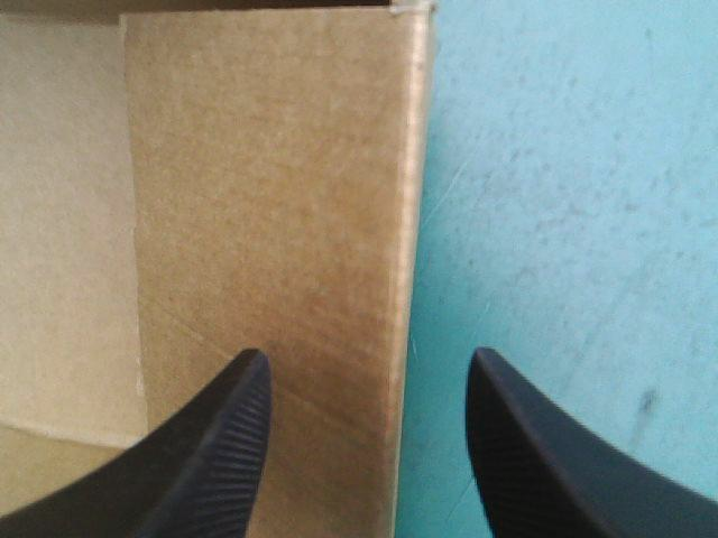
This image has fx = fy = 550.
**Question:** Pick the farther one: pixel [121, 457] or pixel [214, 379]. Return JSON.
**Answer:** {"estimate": "pixel [214, 379]"}

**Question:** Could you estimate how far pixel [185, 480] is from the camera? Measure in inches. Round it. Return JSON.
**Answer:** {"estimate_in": 3}

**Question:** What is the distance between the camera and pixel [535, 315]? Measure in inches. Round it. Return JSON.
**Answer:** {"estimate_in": 9}

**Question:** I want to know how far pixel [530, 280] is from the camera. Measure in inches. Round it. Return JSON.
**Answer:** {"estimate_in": 9}

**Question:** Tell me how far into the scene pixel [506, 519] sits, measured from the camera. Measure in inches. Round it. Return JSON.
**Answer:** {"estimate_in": 4}

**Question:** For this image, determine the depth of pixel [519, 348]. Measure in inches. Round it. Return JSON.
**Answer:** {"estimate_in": 9}

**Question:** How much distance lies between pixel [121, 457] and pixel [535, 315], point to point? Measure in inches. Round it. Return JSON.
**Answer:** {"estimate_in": 7}

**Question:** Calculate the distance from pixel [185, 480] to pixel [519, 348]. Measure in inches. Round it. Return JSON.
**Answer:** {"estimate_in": 7}

